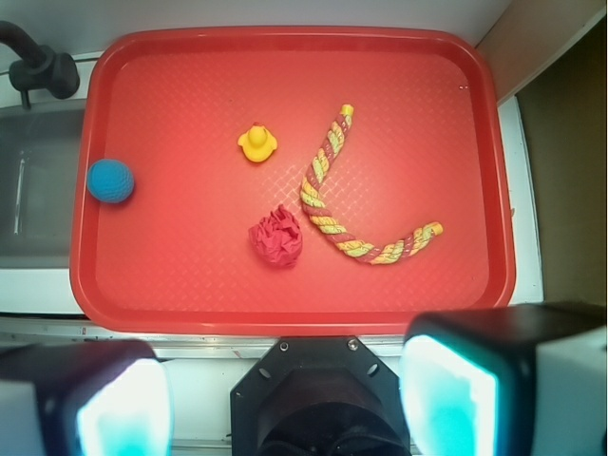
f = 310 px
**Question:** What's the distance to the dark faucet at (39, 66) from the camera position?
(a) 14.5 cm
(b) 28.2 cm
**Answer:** (b)

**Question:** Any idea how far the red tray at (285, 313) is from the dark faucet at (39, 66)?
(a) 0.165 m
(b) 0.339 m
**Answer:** (b)

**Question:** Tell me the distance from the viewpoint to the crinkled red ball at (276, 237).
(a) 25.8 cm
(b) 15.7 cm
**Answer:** (a)

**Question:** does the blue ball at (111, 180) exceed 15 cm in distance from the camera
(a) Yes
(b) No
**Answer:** (a)

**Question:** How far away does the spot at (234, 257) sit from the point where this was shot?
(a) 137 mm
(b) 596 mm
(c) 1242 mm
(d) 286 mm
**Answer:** (d)

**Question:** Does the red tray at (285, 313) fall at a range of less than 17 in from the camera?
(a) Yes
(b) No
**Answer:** (a)

